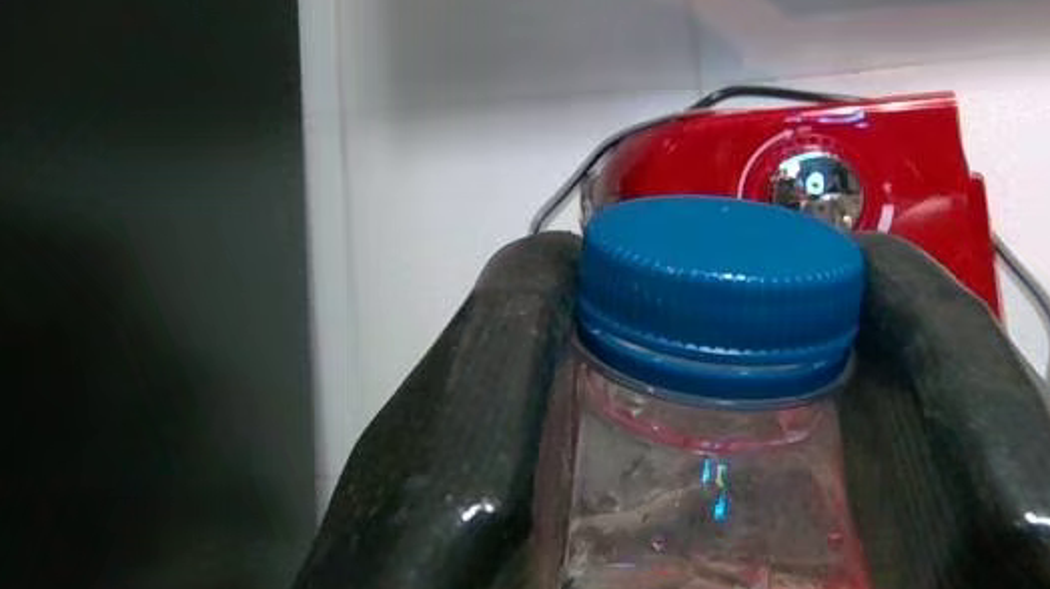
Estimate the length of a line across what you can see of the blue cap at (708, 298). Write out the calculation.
Actual size ≈ 2.8 cm
Endpoints: (579, 282), (858, 317)
Apparent size = sqrt((858 - 579)^2 + (317 - 282)^2) = 281 px
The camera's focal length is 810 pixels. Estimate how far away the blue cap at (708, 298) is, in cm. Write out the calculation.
Depth = focal length * actual size / apparent size = 810 * 2.8 / 281 = 8.1 cm
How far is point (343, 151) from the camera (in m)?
0.660
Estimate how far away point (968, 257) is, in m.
0.401
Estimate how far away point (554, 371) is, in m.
0.070
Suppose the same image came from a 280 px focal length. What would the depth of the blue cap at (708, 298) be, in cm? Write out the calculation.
Depth = focal length * actual size / apparent size = 280 * 2.8 / 281 = 2.8 cm
